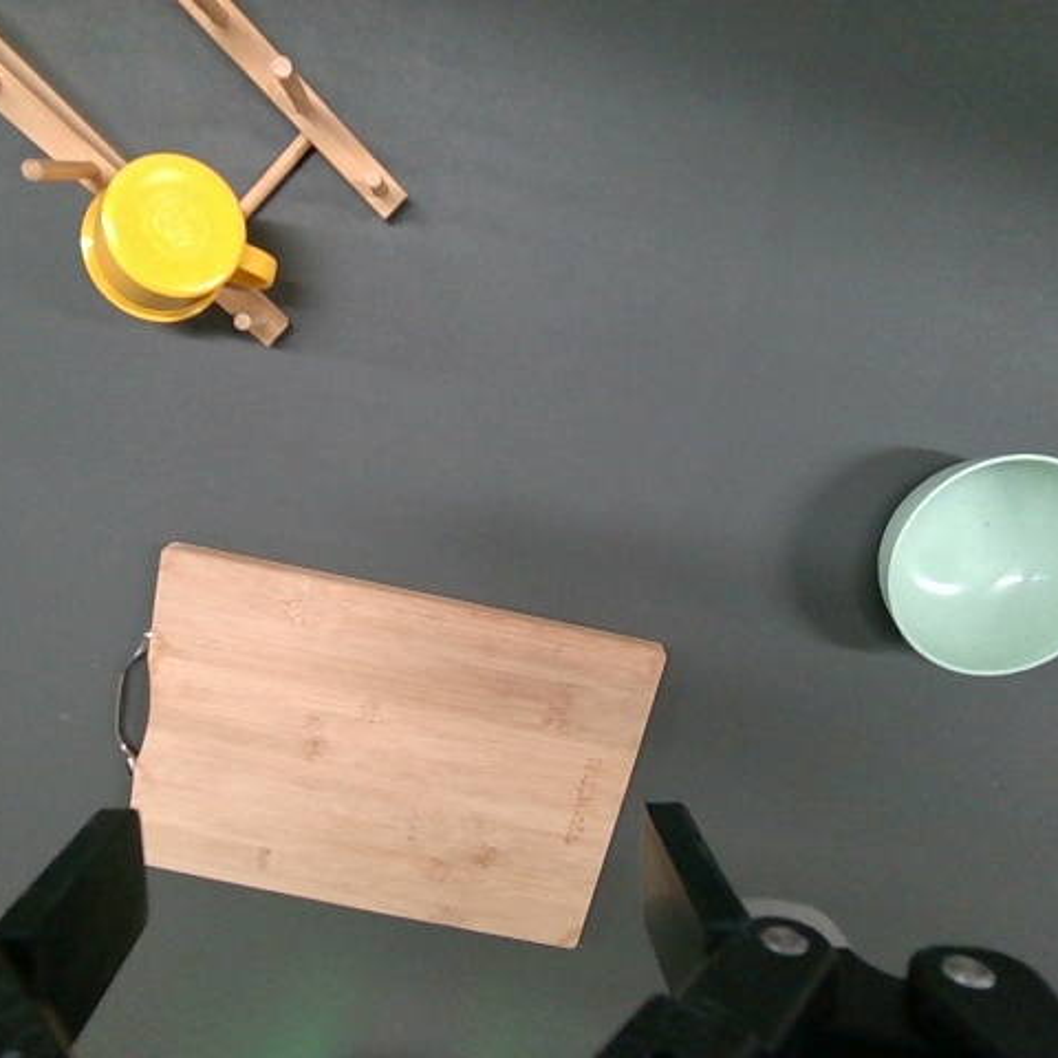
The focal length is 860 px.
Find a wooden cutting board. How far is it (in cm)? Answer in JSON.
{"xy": [371, 748], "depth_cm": 57.6}
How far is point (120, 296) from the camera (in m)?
0.45
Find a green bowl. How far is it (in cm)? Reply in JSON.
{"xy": [1003, 549], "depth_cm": 53.4}
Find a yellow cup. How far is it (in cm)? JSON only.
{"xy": [166, 225], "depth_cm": 40.2}
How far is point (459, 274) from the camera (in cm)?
50.7
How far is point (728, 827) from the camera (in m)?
0.60
